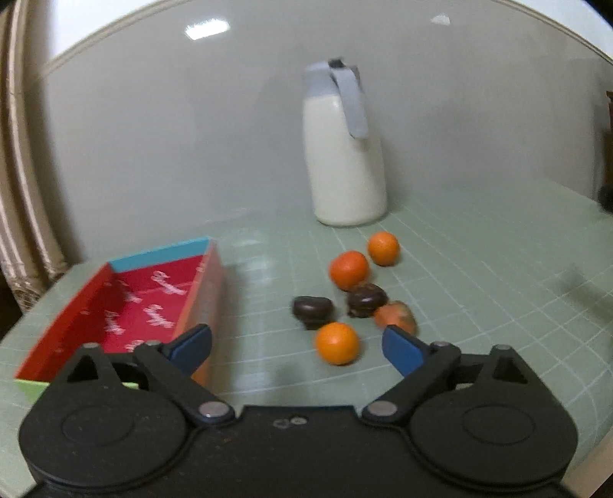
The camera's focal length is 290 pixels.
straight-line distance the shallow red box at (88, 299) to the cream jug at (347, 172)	38.6 cm
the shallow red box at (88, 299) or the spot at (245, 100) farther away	the spot at (245, 100)
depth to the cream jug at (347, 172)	40.0 cm
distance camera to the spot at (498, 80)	46.7 cm
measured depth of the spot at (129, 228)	56.2 cm
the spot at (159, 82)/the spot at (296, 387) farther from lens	the spot at (159, 82)
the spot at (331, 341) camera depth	19.0 cm
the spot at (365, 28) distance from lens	42.8 cm
